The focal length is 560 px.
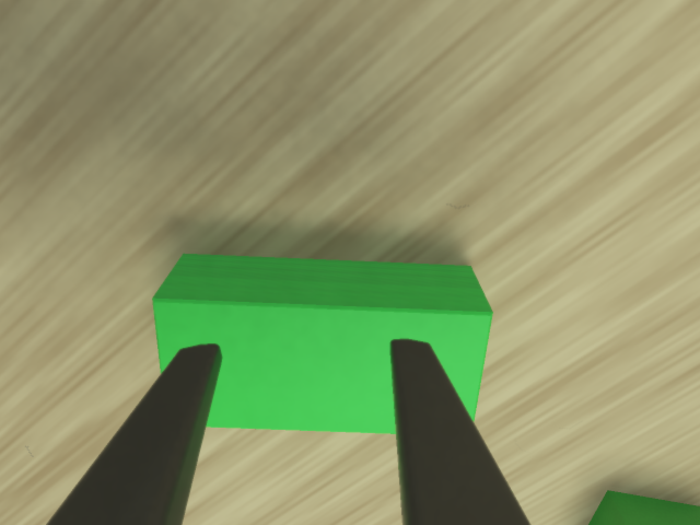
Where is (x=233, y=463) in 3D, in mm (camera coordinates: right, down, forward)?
(-34, 58, 161)

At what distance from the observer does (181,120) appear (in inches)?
4.76

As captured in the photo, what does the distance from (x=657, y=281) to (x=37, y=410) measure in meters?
0.167

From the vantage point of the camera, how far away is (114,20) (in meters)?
0.113

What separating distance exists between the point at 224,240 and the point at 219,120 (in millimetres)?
28

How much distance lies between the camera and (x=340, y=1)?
0.365 ft

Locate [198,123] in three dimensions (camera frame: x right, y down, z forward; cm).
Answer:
(-3.3, -3.0, 12.1)

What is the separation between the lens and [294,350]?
117mm

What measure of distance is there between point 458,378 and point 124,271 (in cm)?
8.4

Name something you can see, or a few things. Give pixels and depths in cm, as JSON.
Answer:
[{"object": "block", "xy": [319, 335], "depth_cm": 11.5}]

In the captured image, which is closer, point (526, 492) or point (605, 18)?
point (605, 18)

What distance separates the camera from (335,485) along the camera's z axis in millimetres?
164

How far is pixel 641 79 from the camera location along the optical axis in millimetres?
117

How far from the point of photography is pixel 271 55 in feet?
0.379

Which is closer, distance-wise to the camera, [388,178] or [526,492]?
[388,178]

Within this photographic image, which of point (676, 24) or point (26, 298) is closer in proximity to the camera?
point (676, 24)

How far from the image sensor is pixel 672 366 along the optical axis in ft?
0.483
